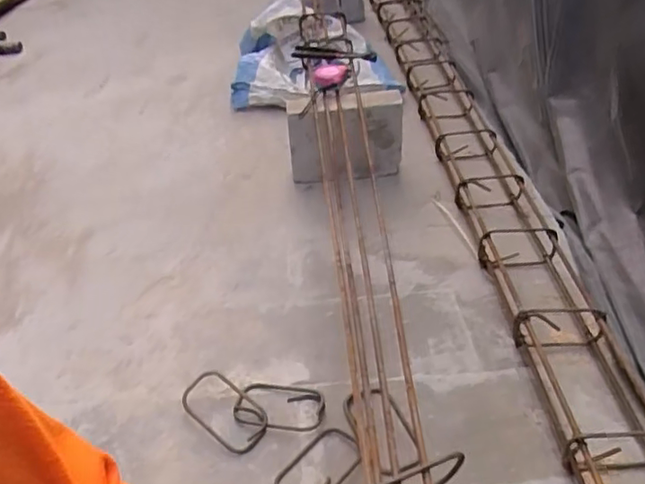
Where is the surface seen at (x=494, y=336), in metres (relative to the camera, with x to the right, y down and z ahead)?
(0.304, 0.168, 1.063)

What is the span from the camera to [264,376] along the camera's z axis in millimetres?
1012

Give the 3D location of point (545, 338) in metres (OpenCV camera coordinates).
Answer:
(0.388, 0.169, 1.053)

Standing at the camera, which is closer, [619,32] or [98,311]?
[98,311]

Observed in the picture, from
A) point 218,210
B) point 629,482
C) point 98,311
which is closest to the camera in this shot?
point 629,482

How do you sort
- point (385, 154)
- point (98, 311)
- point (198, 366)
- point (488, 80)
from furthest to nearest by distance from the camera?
point (488, 80) → point (385, 154) → point (98, 311) → point (198, 366)

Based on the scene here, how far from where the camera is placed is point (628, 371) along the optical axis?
38.49 inches

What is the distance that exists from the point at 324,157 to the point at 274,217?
186 mm

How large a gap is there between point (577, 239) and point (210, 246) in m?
0.77

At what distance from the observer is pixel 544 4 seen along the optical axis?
6.138 feet

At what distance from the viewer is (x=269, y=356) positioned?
41.07 inches

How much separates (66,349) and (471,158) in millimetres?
1051

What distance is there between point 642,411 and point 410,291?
1.396ft

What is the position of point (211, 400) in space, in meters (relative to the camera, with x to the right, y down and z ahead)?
(-0.188, 0.268, 0.964)

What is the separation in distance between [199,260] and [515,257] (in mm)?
645

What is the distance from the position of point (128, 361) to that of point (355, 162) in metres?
0.74

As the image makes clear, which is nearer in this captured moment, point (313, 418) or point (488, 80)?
point (313, 418)

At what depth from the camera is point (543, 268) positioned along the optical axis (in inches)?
47.19

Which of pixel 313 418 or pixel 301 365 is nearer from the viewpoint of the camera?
pixel 313 418

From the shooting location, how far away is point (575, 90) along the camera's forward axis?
1547mm

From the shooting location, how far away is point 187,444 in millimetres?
906

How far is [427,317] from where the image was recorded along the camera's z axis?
112.0 centimetres

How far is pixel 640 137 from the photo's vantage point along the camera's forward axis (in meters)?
1.28
